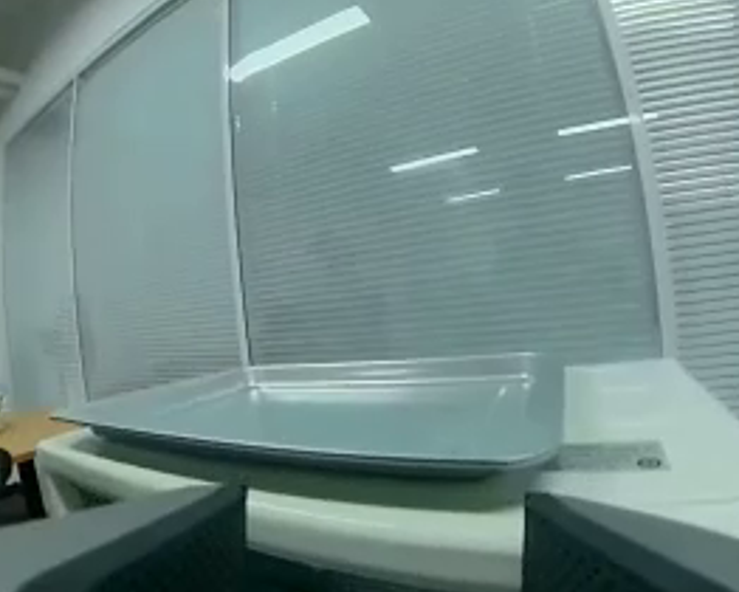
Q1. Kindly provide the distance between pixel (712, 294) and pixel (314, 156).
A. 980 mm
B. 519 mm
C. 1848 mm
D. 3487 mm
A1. A.

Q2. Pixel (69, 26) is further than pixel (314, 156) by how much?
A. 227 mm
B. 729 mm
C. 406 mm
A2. B.

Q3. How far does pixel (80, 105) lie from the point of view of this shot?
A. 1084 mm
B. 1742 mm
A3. B.

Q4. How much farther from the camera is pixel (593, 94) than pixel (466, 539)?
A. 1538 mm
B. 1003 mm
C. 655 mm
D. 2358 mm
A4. C.

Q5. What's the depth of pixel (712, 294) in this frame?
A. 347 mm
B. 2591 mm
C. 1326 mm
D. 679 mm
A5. D.

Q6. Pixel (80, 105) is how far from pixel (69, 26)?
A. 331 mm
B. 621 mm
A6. B.

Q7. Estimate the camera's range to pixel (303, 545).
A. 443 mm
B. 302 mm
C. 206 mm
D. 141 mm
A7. D.

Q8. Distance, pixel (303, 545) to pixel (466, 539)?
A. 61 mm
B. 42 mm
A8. A.

